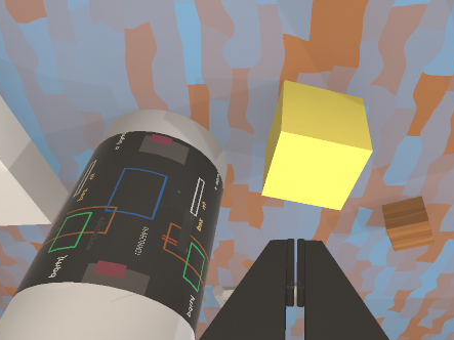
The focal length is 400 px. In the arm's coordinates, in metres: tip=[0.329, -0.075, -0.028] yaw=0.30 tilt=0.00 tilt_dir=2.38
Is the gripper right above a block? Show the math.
Block: pixel (316, 145)
Where the gripper would land: (297, 155)
Gap right in the picture ≈ 0.007 m
Gap up in the picture ≈ 0.004 m
Picture right, in the arm's axes = (cos(yaw), sin(yaw)) = (cos(0.30), sin(0.30)) = (0.955, 0.296)
Picture up, in the arm's axes = (-sin(yaw), cos(yaw)) = (-0.296, 0.955)
Move = gap right × picture right + gap up × picture up = 0.007 × (0.955, 0.296) + 0.004 × (-0.296, 0.955) = (0.006, 0.006) m
Goal = tip + move = (0.329, -0.075) + (0.006, 0.006) = (0.335, -0.069) m
Distance to move = √(0.006² + 0.006²) = 0.008 m
Lined up (within 0.02 m)? 0.008 < 0.02, so yes
